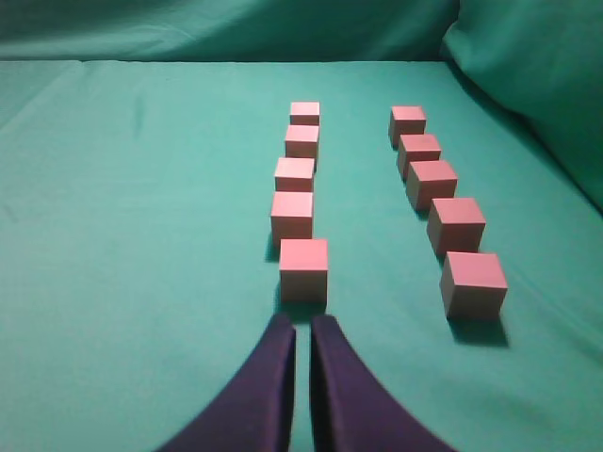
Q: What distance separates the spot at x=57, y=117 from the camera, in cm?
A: About 49.4 cm.
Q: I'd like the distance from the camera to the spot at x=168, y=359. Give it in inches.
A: About 10.2 in.
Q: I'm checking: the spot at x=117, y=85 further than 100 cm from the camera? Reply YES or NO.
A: NO.
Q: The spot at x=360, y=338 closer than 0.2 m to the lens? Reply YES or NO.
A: NO.
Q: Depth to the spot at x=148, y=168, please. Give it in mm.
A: About 414 mm.
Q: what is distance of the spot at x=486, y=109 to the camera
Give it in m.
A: About 0.507 m.
